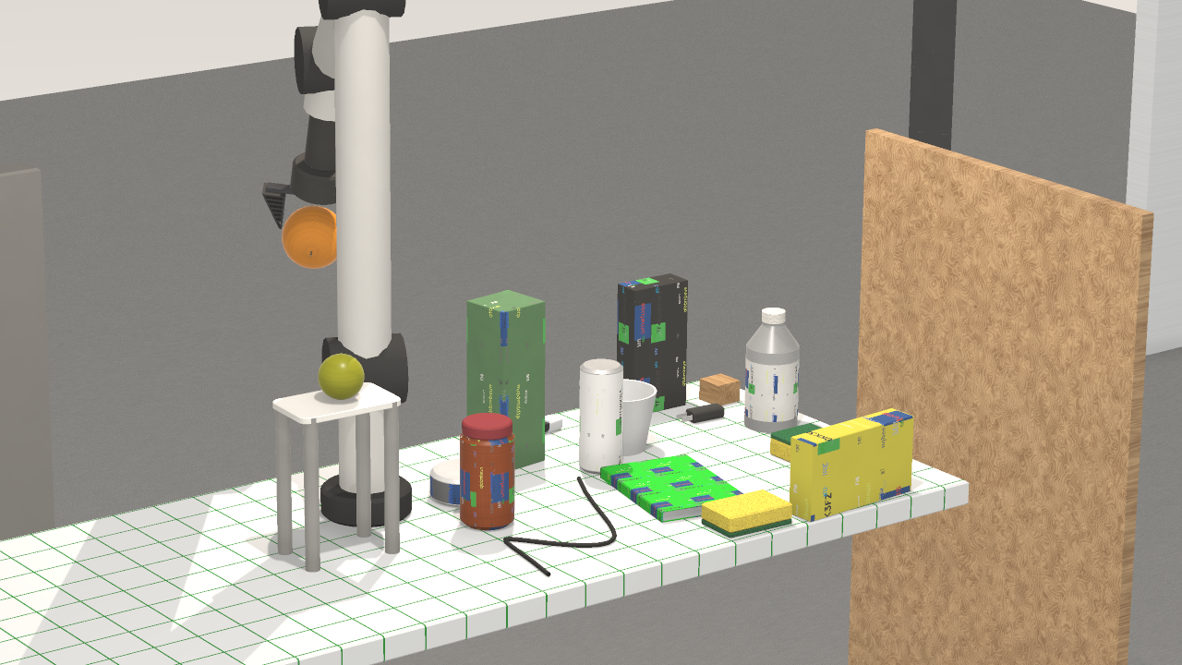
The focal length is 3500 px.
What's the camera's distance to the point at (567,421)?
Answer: approximately 4.47 m
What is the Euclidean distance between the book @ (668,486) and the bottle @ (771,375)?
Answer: approximately 0.28 m
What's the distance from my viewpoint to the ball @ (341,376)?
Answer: approximately 3.94 m
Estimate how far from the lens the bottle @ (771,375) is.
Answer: approximately 4.41 m
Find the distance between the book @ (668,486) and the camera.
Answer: approximately 4.20 m
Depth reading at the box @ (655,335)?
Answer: approximately 4.48 m
